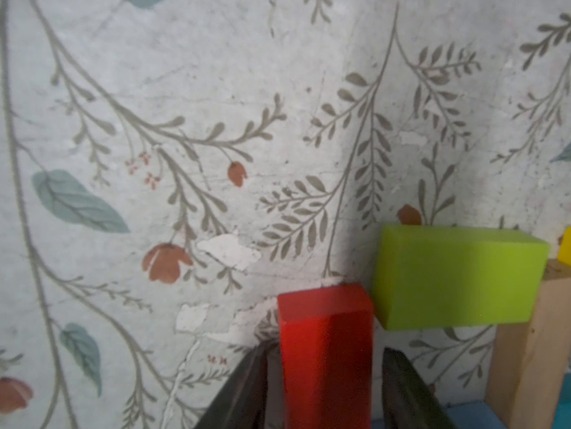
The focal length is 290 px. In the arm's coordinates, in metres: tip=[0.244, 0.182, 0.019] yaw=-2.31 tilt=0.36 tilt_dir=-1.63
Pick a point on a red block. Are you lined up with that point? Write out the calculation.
Red block: pixel (325, 386)
Spot straight below the gripper: (329, 366)
Gap right in the picture ≈ -0.003 m
Gap up in the picture ≈ -0.001 m
Picture right, in the arm's axes = (cos(yaw), sin(yaw)) = (cos(-2.31), sin(-2.31)) = (-0.674, -0.739)
Picture up, in the arm's axes = (-sin(yaw), cos(yaw)) = (0.739, -0.674)
Move = gap right * picture right + gap up * picture up = -0.003 * (-0.674, -0.739) + (-0.001) * (0.739, -0.674) = (0.001, 0.003) m
Goal = tip + move = (0.244, 0.182) + (0.001, 0.003) = (0.245, 0.185) m
Distance to move = sqrt(0.001^2 + 0.003^2) = 0.003 m
Lined up (within 0.02 m)? 0.003 < 0.02, so yes
